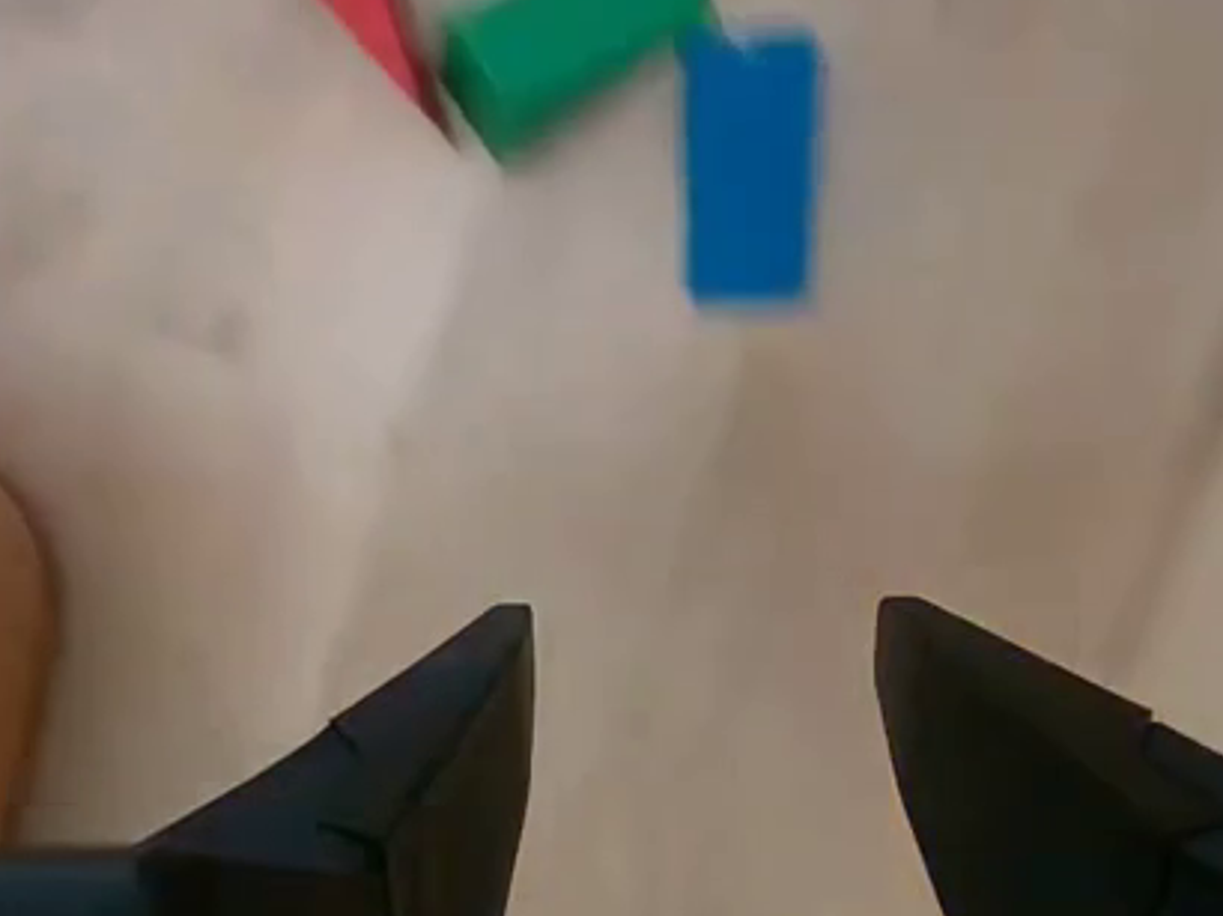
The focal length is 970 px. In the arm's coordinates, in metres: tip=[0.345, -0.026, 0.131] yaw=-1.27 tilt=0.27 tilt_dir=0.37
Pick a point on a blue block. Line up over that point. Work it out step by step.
Blue block: at (750, 162)
Spot straight below the gripper: (663, 525)
Error right in the picture ≈ 0.019 m
Error up in the picture ≈ 0.086 m
Picture right, in the arm's axes = (cos(yaw), sin(yaw)) = (cos(-1.27), sin(-1.27)) = (0.296, -0.955)
Picture up, in the arm's axes = (-sin(yaw), cos(yaw)) = (0.955, 0.296)
Move = error right · picture right + error up · picture up = 0.019 · (0.296, -0.955) + 0.086 · (0.955, 0.296) = (0.088, 0.007) m
New position = tip + move = (0.345, -0.026) + (0.088, 0.007) = (0.433, -0.019) m
Distance to move = √(0.088² + 0.007²) = 0.088 m
Lined up already (within 0.02 m)? 0.088 ≥ 0.02, so no
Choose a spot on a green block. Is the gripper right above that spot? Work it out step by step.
Green block: at (577, 34)
Spot straight below the gripper: (663, 525)
Error right in the picture ≈ -0.020 m
Error up in the picture ≈ 0.114 m
Picture right, in the arm's axes = (cos(yaw), sin(yaw)) = (cos(-1.27), sin(-1.27)) = (0.296, -0.955)
Picture up, in the arm's axes = (-sin(yaw), cos(yaw)) = (0.955, 0.296)
Move = error right · picture right + error up · picture up = -0.020 · (0.296, -0.955) + 0.114 · (0.955, 0.296) = (0.103, 0.053) m
New position = tip + move = (0.345, -0.026) + (0.103, 0.053) = (0.448, 0.027) m
Distance to move = √(0.103² + 0.053²) = 0.116 m
Lined up (within 0.02 m)? 0.116 ≥ 0.02, so no
